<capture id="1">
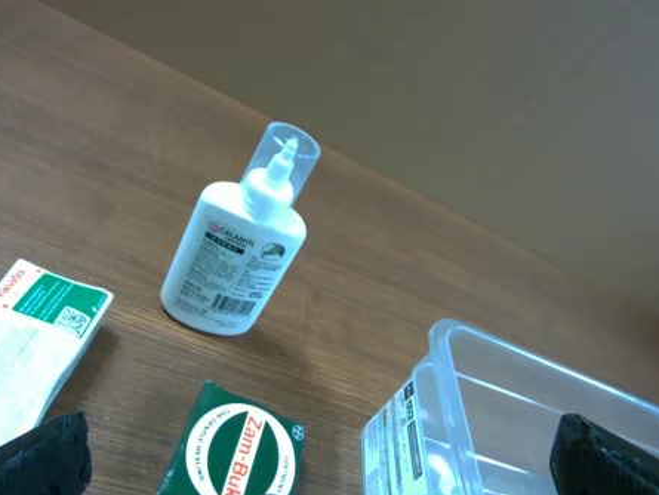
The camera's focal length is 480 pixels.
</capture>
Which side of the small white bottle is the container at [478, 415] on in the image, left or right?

right

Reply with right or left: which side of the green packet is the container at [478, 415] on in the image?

right

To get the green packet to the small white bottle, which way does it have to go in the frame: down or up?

up

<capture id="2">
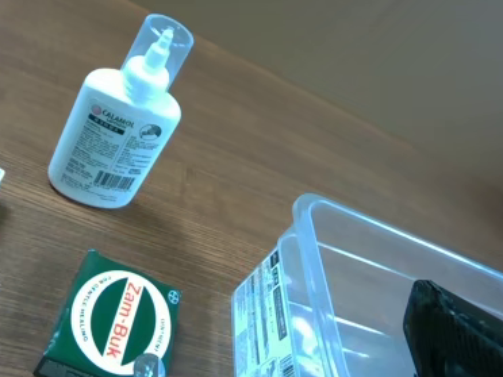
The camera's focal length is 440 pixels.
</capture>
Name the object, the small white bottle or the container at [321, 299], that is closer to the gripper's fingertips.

the container

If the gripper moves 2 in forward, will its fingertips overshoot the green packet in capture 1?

no

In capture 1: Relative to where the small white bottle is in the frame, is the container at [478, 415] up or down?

down

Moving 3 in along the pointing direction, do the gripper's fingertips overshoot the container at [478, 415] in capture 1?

no

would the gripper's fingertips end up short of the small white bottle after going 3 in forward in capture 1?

yes

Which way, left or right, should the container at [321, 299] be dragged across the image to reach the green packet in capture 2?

left

